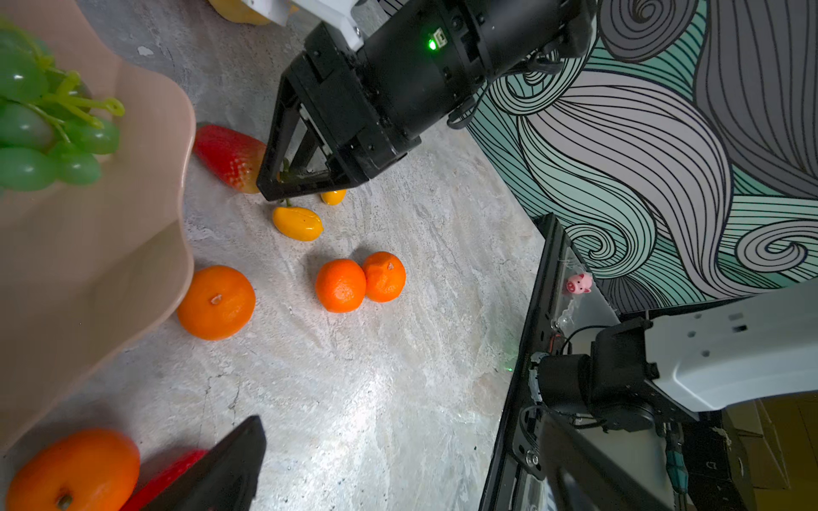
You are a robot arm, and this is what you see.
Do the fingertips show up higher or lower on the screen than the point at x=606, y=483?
higher

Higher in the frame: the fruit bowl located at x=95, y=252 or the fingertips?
the fruit bowl located at x=95, y=252

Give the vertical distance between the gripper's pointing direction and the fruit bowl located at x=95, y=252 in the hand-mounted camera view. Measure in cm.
up: 2.7 cm

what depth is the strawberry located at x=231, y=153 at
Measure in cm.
approximately 20.2 cm

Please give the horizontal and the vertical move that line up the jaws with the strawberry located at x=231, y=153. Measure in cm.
left: 11.8 cm; up: 6.1 cm

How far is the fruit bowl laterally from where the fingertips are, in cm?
left: 15.5 cm

